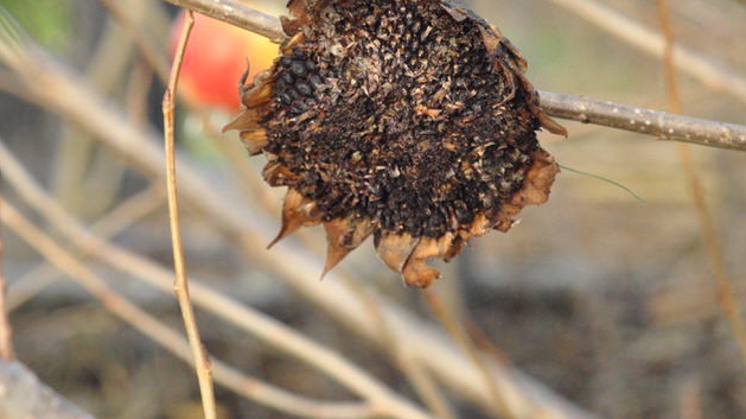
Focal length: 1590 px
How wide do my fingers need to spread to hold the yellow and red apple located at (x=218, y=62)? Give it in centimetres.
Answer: 7.4 centimetres
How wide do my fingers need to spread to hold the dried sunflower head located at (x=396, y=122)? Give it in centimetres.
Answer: 9.2 centimetres
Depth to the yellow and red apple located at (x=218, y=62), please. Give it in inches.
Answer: 41.6 inches
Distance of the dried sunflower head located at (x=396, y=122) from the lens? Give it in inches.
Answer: 19.3 inches
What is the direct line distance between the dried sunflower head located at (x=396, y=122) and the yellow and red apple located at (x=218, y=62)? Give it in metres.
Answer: 0.579 metres
